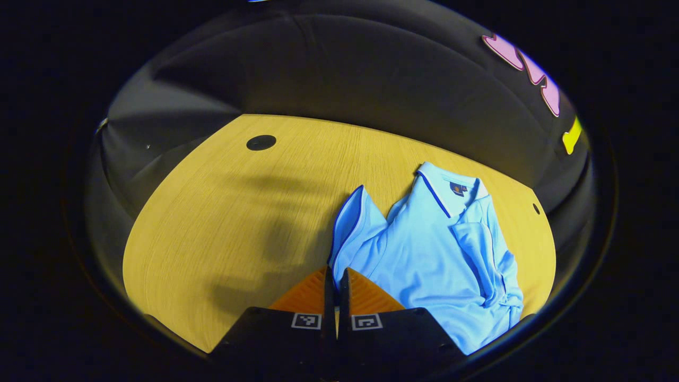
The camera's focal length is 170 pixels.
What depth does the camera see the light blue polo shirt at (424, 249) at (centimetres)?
16.9 cm.
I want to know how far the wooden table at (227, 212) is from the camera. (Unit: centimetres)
16.4 cm.
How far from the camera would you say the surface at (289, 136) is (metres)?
0.273 m.
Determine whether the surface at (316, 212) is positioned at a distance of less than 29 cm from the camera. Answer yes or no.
Yes.
